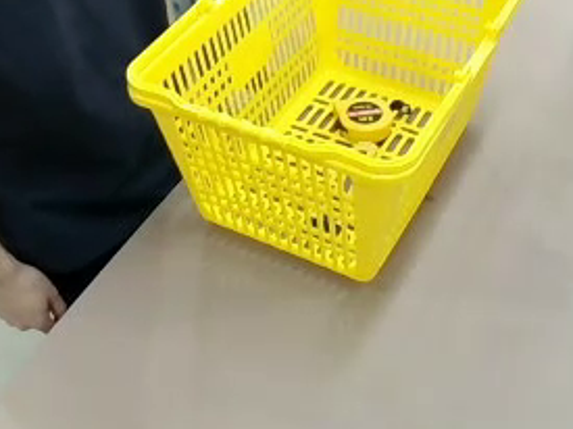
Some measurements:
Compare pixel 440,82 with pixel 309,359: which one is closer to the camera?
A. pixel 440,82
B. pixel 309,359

B. pixel 309,359

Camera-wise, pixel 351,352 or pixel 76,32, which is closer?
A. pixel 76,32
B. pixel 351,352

B. pixel 351,352

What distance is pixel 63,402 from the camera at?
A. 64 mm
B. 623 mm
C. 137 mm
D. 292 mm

B. 623 mm

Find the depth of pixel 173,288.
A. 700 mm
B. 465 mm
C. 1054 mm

A. 700 mm

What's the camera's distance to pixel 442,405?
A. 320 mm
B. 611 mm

B. 611 mm

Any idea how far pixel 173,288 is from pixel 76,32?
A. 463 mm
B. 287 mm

B. 287 mm

